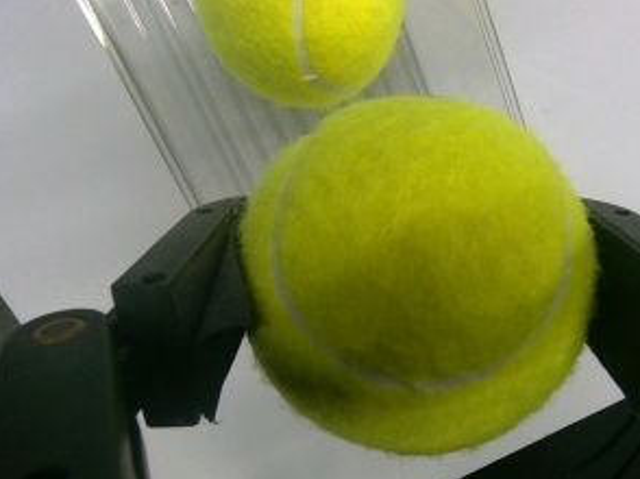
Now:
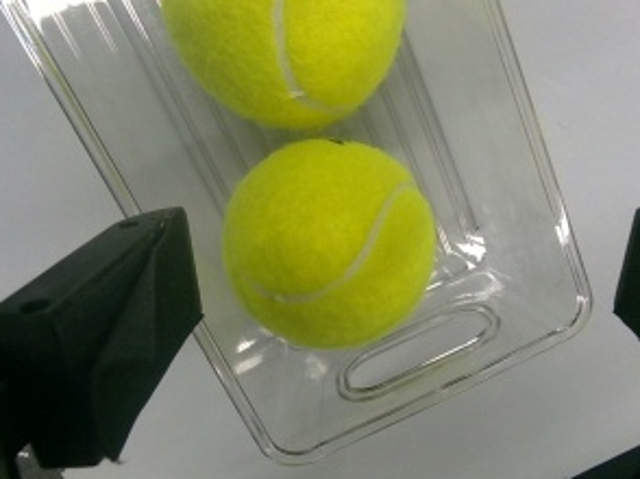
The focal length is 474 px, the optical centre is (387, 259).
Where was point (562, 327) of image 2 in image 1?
hidden
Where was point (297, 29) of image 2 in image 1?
[312, 22]
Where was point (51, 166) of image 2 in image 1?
[88, 139]
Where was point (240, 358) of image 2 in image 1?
hidden
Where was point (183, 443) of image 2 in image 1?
hidden
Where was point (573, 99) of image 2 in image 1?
[553, 86]
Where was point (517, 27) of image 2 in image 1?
[503, 21]
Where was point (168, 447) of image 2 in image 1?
hidden
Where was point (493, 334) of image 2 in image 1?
hidden
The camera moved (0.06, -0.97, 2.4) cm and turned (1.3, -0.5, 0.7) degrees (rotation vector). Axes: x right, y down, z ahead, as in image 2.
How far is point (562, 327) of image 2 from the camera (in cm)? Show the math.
In image 1: hidden, so can't triangulate
Depth by eye ≈ 21.9 cm
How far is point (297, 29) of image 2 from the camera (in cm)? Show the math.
In image 1: (312, 22)
Lens distortion: small
Corrected for the turn = (312, 22) rotated by (-1.3, 0.5, -0.7) degrees = (314, 36)
Shift in x = 314 - 297 = 17 px
Pixels from centre = 314 - 387 = -73 px
Depth = (focal length * move right - pixels from centre * move ahead) / shift = (474 * 0.06 - (-73) * 2.4) / 17 = (28.44 - (-175.2)) / 17 = 203.64 / 17 = 12.0 cm
